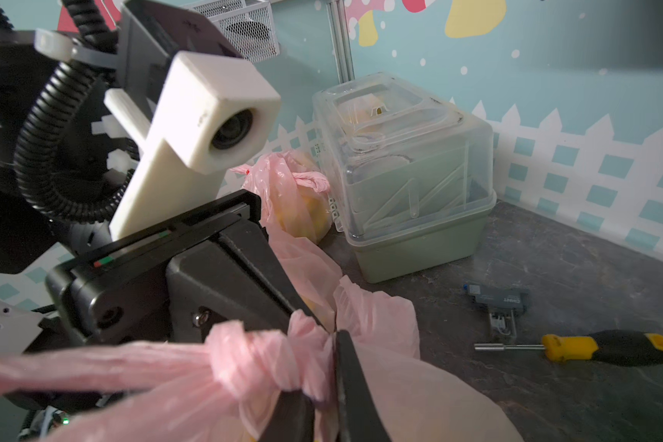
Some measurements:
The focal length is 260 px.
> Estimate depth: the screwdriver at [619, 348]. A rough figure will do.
approximately 27cm
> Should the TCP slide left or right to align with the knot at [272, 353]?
left
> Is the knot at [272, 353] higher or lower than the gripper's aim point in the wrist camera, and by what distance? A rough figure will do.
3cm up
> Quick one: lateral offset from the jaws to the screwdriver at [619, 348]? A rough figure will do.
32cm right
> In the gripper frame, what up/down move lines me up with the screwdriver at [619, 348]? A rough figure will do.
16cm down
